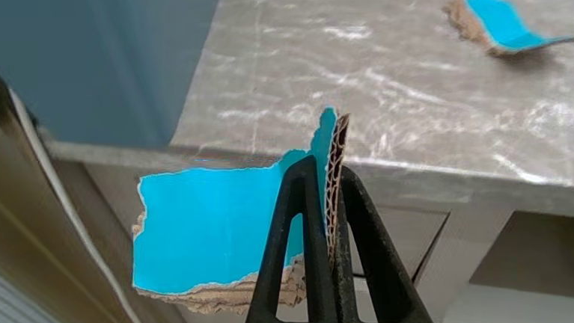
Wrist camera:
The estimated depth of the teal-faced cardboard scrap near (x=206, y=231) from the camera is 0.159 meters.
For the bench near (x=397, y=108) versus pixel (x=171, y=319), closer to the camera is the bench near (x=397, y=108).
The actual distance between pixel (x=437, y=108) and the bench near (x=397, y=108) is close to 0.030 meters.
The range from the camera to pixel (x=437, y=108) is 0.364 meters.
The estimated distance from pixel (x=456, y=193) to pixel (x=547, y=152) is 0.066 meters.
Of pixel (x=456, y=193) and pixel (x=10, y=223), the more remote from the camera is pixel (x=10, y=223).
Pixel (x=385, y=79) has a depth from the camera of 0.384 meters.
